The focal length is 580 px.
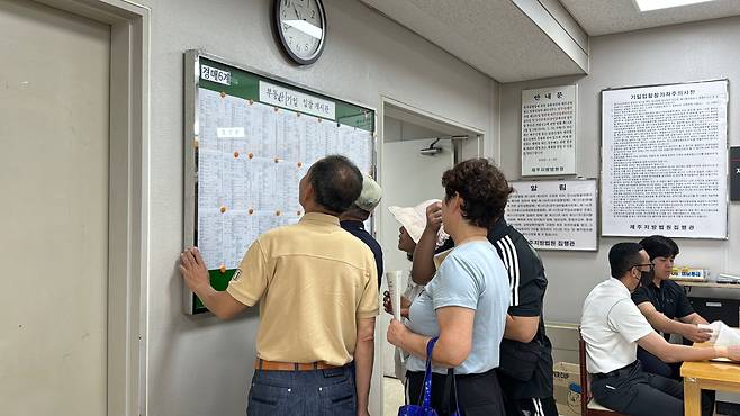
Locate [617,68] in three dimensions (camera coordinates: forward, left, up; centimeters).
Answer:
(401, -173, 97)

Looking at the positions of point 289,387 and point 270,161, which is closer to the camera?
point 289,387

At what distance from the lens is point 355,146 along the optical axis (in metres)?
2.63

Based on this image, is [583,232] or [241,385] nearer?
[241,385]

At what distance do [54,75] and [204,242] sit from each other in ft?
2.06

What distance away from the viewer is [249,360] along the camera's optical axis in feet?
6.79

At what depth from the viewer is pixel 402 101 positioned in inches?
120

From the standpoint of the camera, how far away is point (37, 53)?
152cm

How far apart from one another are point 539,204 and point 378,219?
71.4 inches

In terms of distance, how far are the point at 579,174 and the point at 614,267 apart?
59.4 inches

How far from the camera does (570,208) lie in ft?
13.6

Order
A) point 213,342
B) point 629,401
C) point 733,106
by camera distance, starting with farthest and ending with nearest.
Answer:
point 733,106 > point 629,401 > point 213,342

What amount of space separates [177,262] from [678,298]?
2957mm

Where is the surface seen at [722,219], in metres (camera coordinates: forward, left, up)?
(3.70, -2.26, -0.08)

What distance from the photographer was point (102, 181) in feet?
5.50

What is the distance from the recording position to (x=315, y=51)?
2348 millimetres

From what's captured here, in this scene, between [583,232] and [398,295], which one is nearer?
[398,295]

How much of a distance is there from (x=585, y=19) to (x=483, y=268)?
2.74 metres

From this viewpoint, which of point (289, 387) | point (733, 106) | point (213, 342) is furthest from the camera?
point (733, 106)

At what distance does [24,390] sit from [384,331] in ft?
7.07

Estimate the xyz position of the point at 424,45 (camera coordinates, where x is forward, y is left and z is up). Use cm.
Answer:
(330, -31, 93)

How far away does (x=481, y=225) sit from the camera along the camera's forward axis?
1684 mm

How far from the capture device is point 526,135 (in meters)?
4.32
